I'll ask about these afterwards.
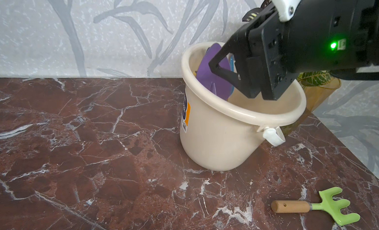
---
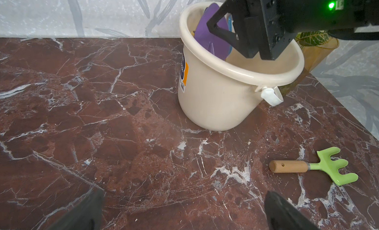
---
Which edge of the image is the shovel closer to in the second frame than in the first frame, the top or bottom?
top
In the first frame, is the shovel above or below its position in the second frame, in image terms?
below
